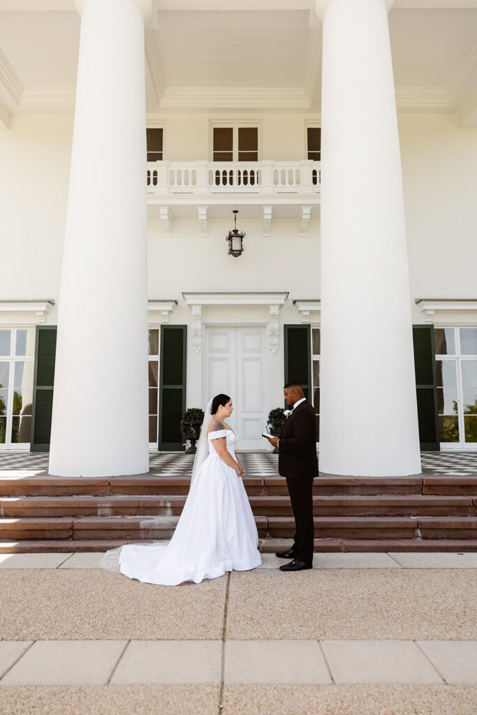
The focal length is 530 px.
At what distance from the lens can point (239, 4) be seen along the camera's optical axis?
27.0ft

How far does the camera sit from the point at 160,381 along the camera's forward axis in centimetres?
1160

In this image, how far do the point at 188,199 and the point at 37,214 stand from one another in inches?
142

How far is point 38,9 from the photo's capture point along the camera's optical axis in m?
8.27

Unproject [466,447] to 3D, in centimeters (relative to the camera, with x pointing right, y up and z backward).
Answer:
(502, -200, -1169)

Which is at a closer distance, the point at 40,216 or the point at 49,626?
the point at 49,626

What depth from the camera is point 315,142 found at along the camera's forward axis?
12555 millimetres

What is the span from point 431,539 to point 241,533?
2.30 m

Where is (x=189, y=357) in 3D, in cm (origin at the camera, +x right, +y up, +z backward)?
(-109, 1, -1184)

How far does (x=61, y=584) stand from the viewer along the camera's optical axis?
451 cm

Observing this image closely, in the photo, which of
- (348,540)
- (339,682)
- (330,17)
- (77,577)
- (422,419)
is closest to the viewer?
(339,682)

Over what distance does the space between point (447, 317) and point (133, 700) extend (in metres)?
11.0

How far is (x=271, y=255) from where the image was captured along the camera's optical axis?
40.0 ft

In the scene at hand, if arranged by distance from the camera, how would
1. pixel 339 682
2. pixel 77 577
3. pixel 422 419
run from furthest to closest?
pixel 422 419, pixel 77 577, pixel 339 682

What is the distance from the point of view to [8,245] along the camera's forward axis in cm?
1210

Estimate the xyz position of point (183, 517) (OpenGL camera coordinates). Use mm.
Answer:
(-525, -1525, -5039)

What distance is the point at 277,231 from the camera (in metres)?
12.3

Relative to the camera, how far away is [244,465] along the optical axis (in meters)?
8.53

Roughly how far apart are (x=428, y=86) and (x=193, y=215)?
6164 millimetres

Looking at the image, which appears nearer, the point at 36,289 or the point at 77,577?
the point at 77,577

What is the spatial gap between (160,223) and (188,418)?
4.60 m

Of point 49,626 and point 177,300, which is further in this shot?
point 177,300

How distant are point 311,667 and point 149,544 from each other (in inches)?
112
